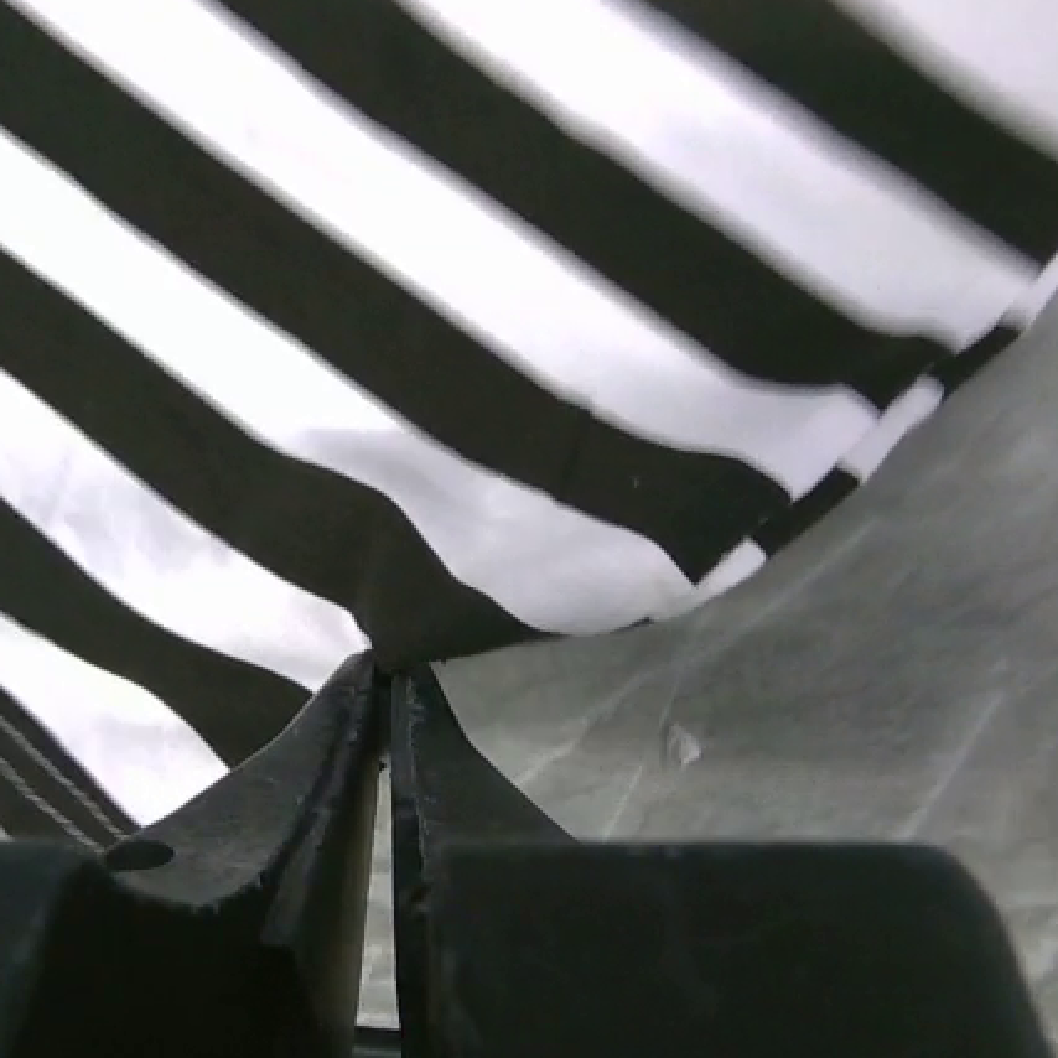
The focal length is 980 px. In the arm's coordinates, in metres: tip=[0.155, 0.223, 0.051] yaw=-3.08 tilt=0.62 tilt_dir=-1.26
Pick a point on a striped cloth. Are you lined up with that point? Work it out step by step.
Striped cloth: pixel (112, 350)
Going straight down, the gripper lands at: (427, 609)
Error right in the picture: about -0.059 m
Error up in the picture: about 0.048 m
Picture right, in the arm's axes = (cos(yaw), sin(yaw)) = (cos(-3.08), sin(-3.08)) = (-0.998, -0.062)
Picture up, in the arm's axes = (-sin(yaw), cos(yaw)) = (0.062, -0.998)
Move = error right * picture right + error up * picture up = -0.059 * (-0.998, -0.062) + 0.048 * (0.062, -0.998) = (0.062, -0.044) m
Goal = tip + move = (0.155, 0.223) + (0.062, -0.044) = (0.217, 0.179) m
Distance to move = sqrt(0.062^2 + (-0.044)^2) = 0.076 m
Lined up (within 0.02 m)? 0.076 >= 0.02, so no
